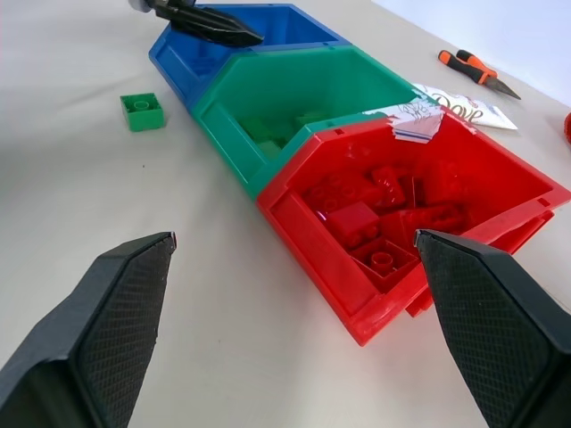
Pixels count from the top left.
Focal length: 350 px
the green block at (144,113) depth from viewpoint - 0.304 m
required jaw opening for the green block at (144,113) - 0.032 m
